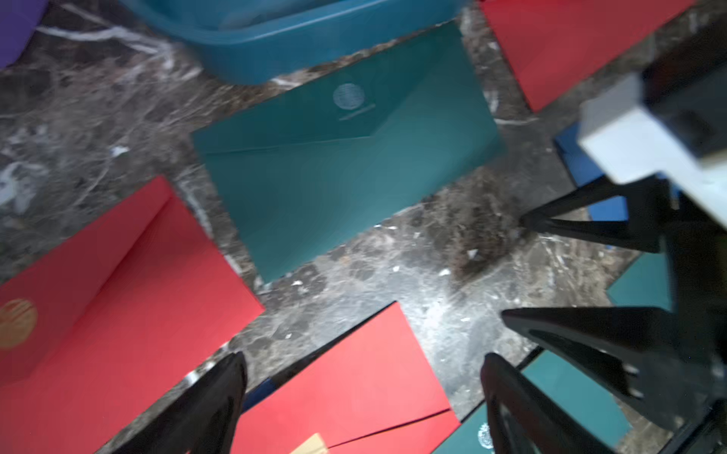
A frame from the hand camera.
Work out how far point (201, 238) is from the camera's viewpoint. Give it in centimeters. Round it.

17cm

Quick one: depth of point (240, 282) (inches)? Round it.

7in

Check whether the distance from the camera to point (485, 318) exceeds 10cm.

Yep

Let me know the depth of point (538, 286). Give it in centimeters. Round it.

22cm

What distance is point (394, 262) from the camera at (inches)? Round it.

8in

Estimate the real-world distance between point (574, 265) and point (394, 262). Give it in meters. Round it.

0.17m

